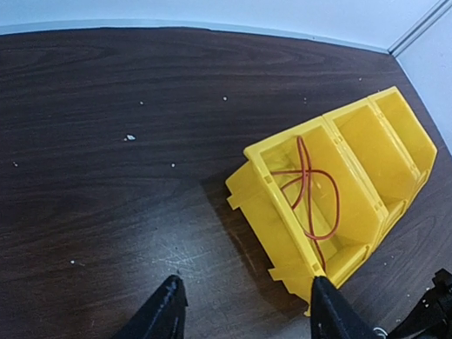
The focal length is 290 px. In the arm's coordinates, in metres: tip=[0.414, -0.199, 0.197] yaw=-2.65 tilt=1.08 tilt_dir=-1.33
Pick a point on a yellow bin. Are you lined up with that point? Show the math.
Yellow bin: pixel (260, 209)
Going straight down, the gripper lands at: (161, 300)
Error right in the image ≈ 0.080 m
Error up in the image ≈ 0.094 m
Image right, in the arm's axes = (cos(yaw), sin(yaw)) = (cos(-2.65), sin(-2.65)) = (-0.882, -0.472)
Image up, in the arm's axes = (-sin(yaw), cos(yaw)) = (0.472, -0.882)
Move = error right * image right + error up * image up = 0.080 * (-0.882, -0.472) + 0.094 * (0.472, -0.882) = (-0.026, -0.121) m
Goal = tip + move = (0.414, -0.199) + (-0.026, -0.121) = (0.388, -0.320) m
Distance to move = sqrt((-0.026)^2 + (-0.121)^2) = 0.124 m
Lined up (within 0.02 m)? 0.124 >= 0.02, so no
